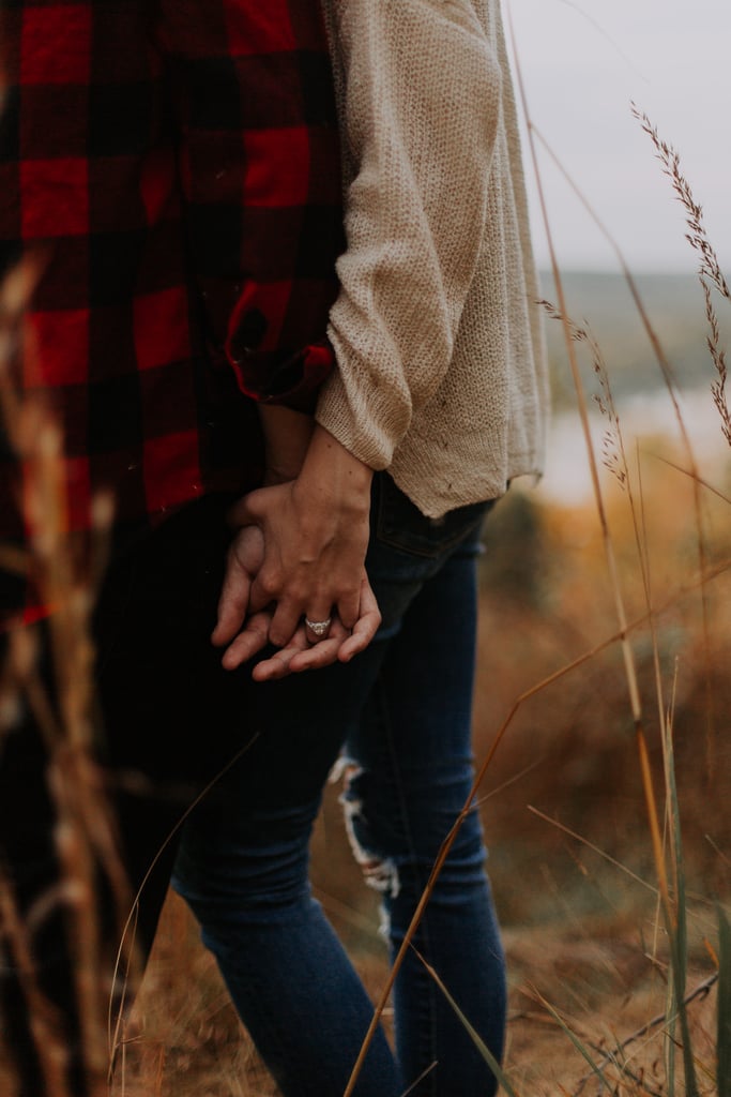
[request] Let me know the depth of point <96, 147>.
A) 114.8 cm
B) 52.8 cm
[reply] A)
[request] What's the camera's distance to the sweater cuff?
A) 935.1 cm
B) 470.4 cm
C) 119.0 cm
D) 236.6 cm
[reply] C)
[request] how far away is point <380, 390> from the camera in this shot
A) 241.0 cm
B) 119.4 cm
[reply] B)
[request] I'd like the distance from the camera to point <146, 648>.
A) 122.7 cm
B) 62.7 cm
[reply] A)
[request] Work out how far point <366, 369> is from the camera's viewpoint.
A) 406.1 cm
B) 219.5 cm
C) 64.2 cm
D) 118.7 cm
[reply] D)
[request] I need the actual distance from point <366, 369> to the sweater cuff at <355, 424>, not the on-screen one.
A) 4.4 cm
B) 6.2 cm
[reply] A)
